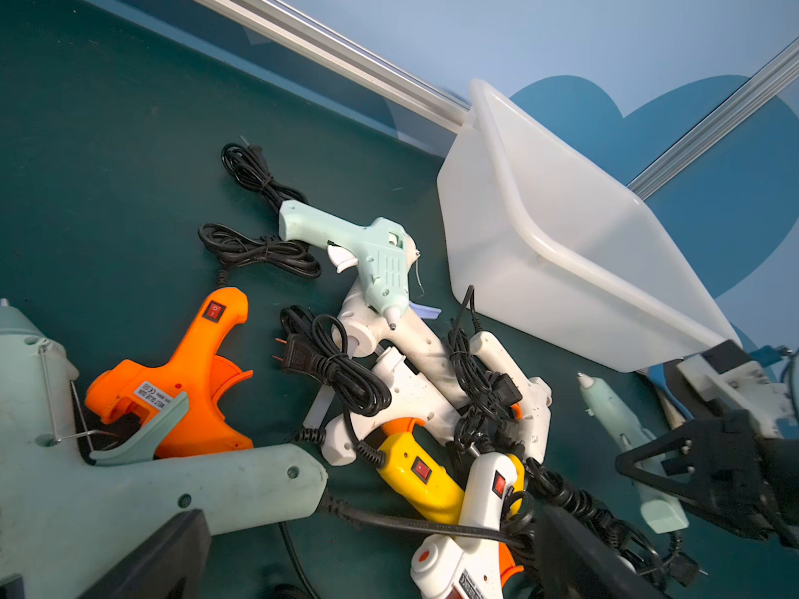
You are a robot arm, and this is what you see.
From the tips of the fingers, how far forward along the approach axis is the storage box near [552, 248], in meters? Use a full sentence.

The fingertips would draw even with the storage box near [552, 248] after a forward move of 0.202 m.

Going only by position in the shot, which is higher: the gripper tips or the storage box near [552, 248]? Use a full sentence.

The storage box near [552, 248] is higher in the shot.

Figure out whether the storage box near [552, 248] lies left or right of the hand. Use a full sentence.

To reach the storage box near [552, 248], the hand has to go right.

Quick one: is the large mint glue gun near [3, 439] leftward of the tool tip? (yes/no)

Yes.

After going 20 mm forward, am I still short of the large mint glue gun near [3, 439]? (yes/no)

Yes.

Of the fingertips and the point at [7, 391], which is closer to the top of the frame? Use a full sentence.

The point at [7, 391] is closer to the top edge than the fingertips.

